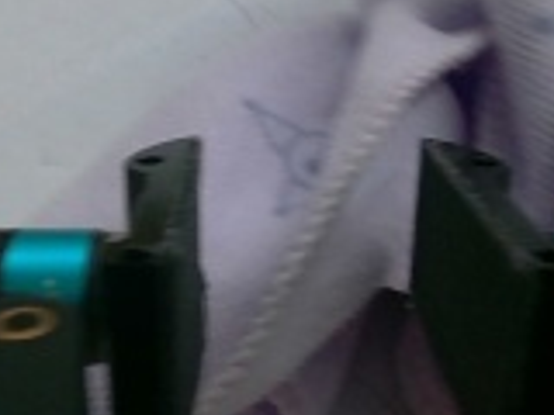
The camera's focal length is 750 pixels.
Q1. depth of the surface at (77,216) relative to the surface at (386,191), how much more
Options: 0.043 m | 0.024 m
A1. 0.043 m

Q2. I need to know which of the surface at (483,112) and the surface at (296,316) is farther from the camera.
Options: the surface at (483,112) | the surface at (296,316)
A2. the surface at (483,112)

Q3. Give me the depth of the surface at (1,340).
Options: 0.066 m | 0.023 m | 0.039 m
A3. 0.066 m

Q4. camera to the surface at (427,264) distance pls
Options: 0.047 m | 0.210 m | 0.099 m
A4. 0.099 m

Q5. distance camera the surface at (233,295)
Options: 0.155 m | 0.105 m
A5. 0.105 m

